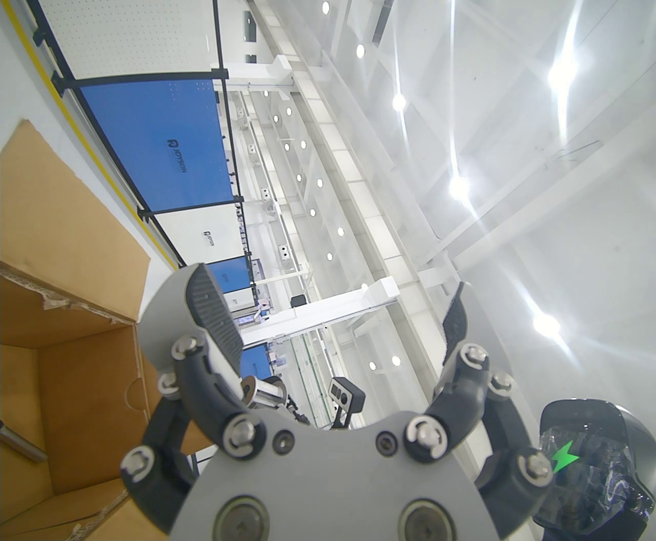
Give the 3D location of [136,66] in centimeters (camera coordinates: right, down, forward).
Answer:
(-137.0, -139.5, 154.7)

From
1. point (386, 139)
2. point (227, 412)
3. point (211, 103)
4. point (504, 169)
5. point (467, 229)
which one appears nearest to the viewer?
point (227, 412)

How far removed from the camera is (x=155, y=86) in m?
1.688

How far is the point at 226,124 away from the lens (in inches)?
86.24

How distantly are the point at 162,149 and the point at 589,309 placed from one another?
5280 millimetres

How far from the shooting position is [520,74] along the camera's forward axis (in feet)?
10.295

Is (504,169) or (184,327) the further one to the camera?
(504,169)

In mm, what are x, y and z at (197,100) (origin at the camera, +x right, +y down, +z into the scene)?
(-1097, -1354, 1873)

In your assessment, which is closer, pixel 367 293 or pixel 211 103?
pixel 211 103

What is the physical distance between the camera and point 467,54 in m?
3.653

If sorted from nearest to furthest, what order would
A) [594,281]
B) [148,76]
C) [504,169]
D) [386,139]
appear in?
[148,76]
[594,281]
[504,169]
[386,139]

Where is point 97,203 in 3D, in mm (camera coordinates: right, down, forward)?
(-299, -84, 292)

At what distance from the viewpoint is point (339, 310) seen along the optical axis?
5.927 m

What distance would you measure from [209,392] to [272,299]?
737.0 centimetres

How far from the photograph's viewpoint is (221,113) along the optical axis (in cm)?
209.7

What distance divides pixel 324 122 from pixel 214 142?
5.232 meters

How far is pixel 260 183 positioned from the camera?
793.6 centimetres

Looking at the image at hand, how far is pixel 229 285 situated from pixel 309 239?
163.81 inches

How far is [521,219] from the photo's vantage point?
3.619 m

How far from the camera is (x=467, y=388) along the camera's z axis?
72 millimetres

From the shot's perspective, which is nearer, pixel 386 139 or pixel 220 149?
pixel 220 149

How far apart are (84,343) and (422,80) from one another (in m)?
5.805

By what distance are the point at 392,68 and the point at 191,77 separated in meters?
4.700
